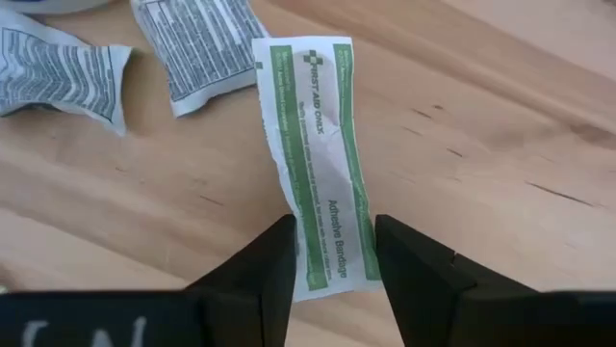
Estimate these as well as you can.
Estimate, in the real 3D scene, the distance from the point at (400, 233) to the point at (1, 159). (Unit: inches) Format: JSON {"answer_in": 5.7}
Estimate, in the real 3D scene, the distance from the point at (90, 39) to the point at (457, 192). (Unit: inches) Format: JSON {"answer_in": 5.9}
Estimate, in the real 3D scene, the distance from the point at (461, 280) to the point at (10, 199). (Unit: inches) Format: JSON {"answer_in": 6.0}
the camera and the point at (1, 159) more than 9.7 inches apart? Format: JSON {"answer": false}
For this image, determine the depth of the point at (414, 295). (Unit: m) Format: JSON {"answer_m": 0.076}
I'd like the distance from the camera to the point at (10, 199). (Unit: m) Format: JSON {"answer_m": 0.116}
